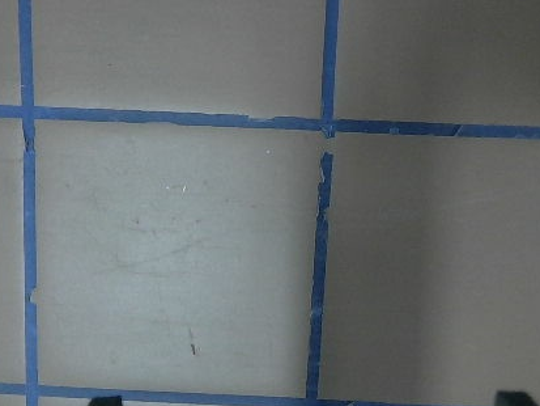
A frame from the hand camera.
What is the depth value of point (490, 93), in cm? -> about 47.5 centimeters
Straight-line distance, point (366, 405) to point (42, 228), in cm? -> about 31.2 centimeters
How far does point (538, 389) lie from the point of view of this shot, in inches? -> about 20.5 inches
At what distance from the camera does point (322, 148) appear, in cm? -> about 48.3 centimeters
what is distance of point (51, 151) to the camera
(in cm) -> about 48.5 centimeters
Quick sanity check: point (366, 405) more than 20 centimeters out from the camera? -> yes
